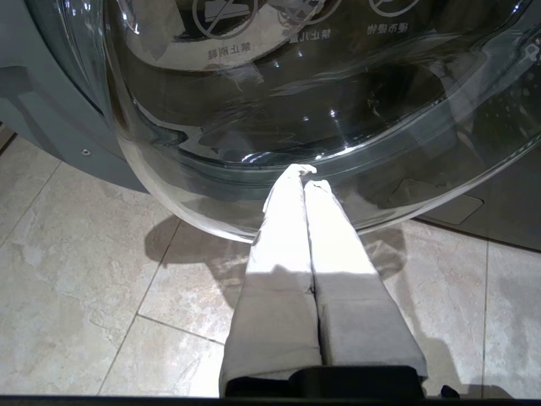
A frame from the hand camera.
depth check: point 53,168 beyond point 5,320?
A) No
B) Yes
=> B
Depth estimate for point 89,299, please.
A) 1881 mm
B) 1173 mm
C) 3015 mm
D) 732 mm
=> D
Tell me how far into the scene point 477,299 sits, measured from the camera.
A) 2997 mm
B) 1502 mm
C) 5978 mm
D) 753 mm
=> D
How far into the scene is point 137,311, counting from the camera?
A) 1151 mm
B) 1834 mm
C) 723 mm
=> C
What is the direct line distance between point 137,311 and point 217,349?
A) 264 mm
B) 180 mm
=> B
